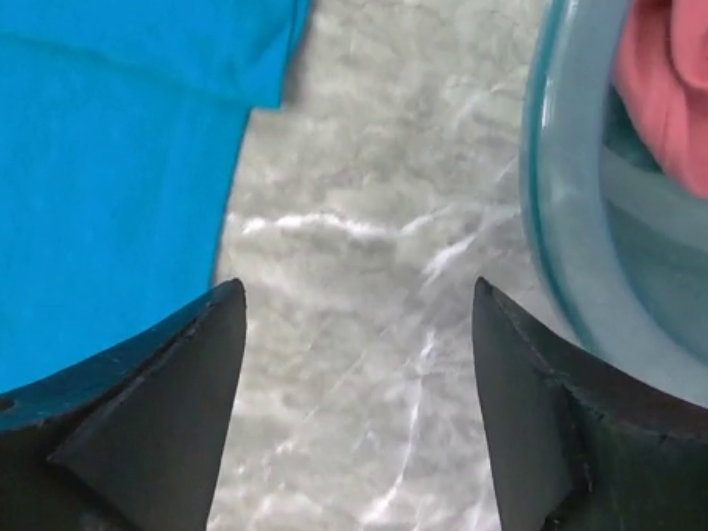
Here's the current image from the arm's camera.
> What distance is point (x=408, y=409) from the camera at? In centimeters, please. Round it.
approx. 23 cm
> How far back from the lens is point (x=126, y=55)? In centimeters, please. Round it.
approx. 18 cm
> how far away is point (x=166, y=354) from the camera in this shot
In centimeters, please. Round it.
approx. 10 cm
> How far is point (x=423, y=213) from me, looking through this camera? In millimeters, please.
approx. 207 mm
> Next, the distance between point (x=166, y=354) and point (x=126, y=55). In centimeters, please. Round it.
approx. 12 cm
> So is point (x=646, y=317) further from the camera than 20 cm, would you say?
no
